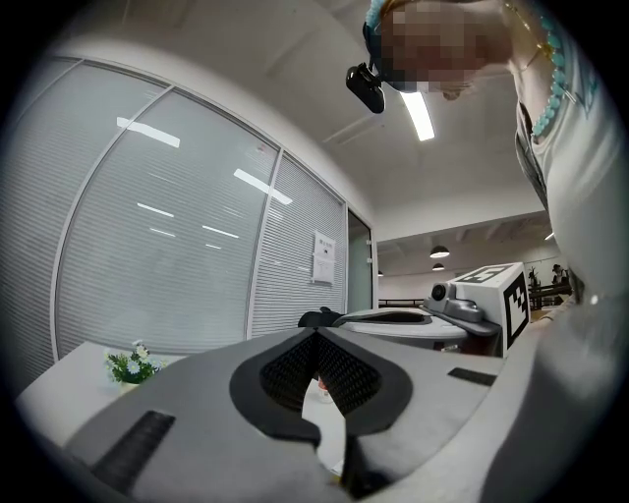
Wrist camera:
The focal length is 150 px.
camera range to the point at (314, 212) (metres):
1.47
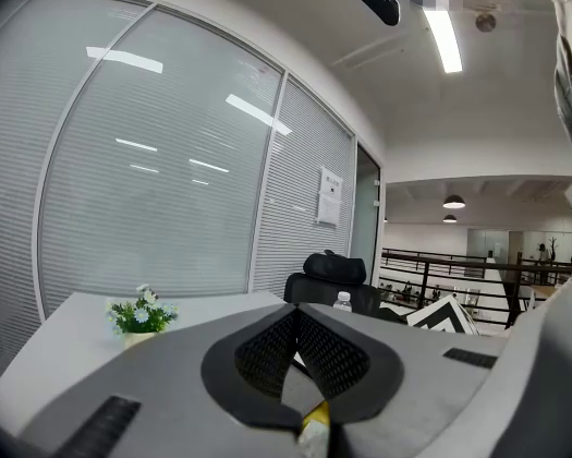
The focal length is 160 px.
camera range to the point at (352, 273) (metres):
0.85
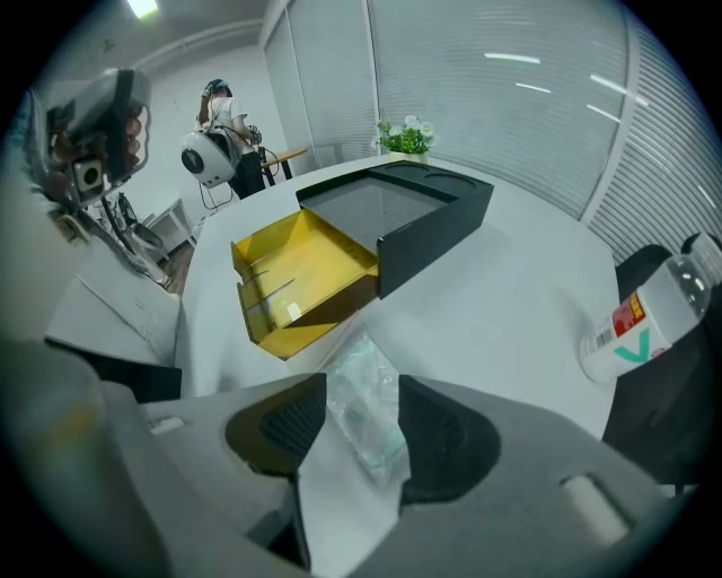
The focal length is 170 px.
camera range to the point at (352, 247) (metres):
0.25
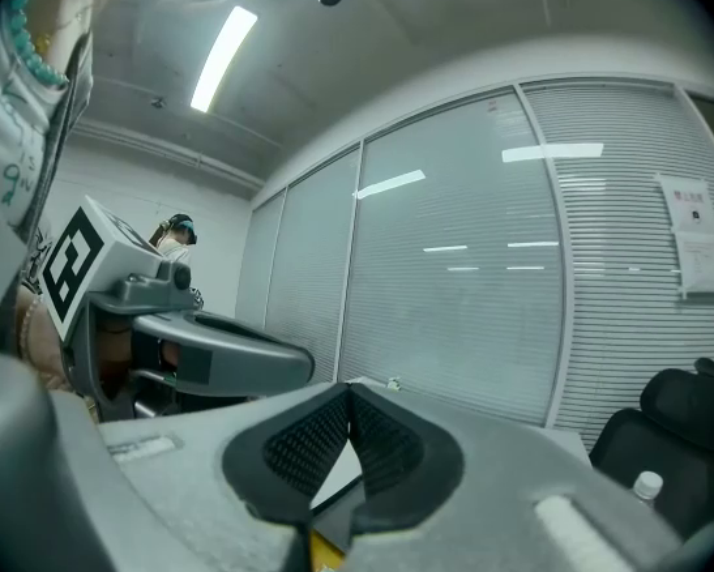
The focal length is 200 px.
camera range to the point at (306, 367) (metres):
0.11
